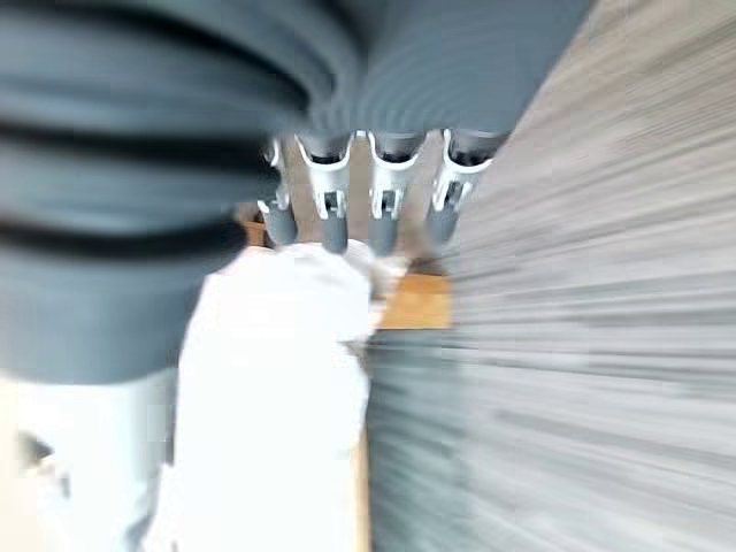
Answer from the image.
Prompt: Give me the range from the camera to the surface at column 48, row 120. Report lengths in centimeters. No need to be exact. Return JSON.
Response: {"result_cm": 5}

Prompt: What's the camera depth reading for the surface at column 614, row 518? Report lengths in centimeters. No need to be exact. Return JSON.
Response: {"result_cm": 51}

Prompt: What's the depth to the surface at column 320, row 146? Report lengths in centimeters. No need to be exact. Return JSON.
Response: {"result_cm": 12}

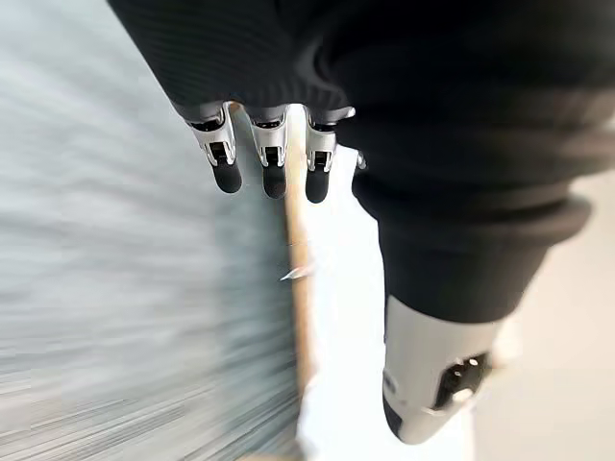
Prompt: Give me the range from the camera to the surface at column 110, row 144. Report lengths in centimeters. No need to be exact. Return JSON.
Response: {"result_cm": 59}

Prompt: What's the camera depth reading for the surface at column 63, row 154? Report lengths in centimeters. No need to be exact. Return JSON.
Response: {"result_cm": 51}

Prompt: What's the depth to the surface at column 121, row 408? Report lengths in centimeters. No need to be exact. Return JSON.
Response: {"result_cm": 50}

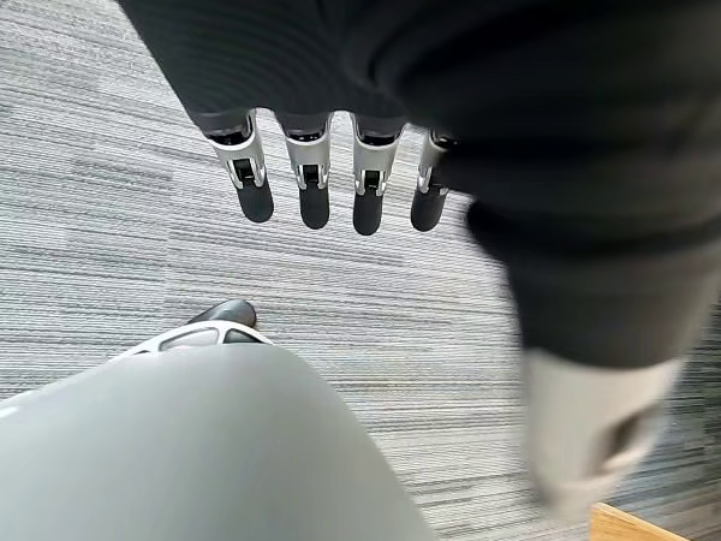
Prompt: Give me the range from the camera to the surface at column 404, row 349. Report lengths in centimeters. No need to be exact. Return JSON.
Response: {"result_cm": 62}

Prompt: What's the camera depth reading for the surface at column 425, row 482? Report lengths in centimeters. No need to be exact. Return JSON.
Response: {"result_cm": 61}

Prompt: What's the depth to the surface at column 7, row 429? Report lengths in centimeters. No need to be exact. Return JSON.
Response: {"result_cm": 9}

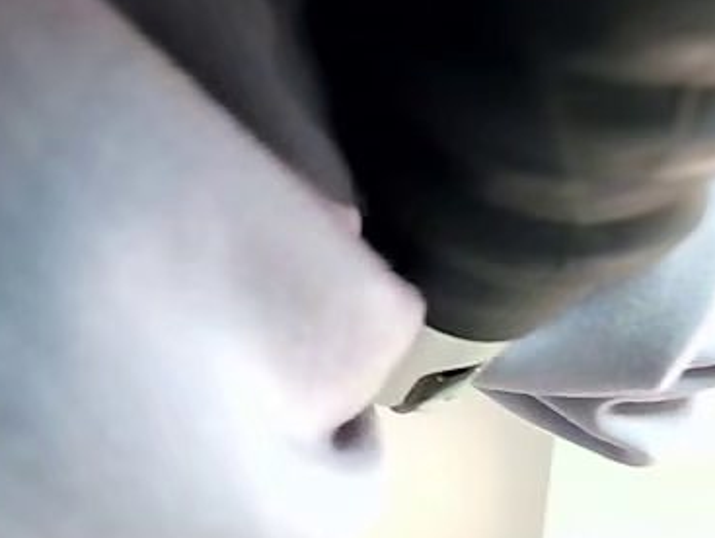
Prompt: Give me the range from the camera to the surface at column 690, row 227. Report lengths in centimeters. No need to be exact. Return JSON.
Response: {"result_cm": 8}

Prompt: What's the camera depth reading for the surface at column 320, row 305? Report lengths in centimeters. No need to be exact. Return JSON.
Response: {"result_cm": 6}

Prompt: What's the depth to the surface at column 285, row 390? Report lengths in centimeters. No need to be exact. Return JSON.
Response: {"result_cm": 6}

